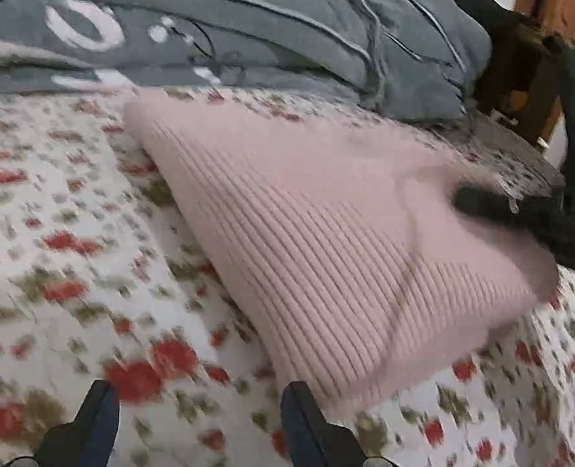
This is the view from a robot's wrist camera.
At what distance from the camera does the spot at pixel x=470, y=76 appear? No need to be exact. approx. 69 centimetres
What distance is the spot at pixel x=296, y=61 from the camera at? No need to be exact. approx. 57 centimetres
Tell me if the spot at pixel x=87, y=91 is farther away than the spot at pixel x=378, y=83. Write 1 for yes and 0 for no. 0
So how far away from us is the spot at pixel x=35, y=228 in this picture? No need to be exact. approx. 20 centimetres
